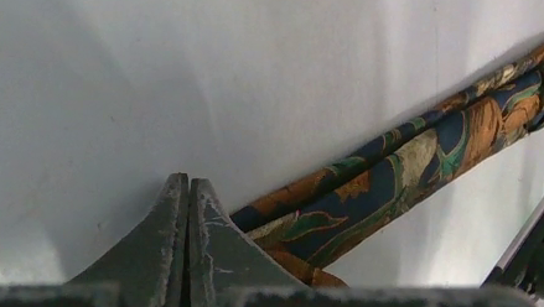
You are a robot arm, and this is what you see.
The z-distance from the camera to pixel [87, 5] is 10.9 centimeters.
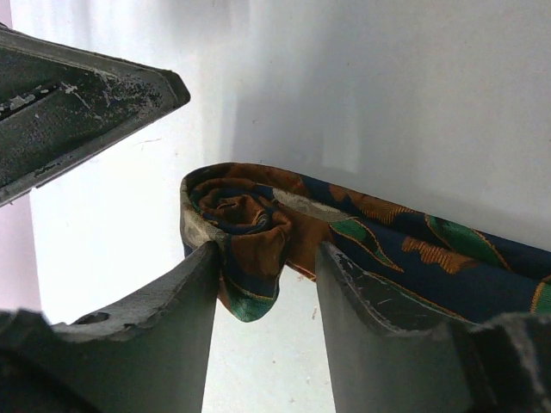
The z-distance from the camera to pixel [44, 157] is 11.8 centimeters.
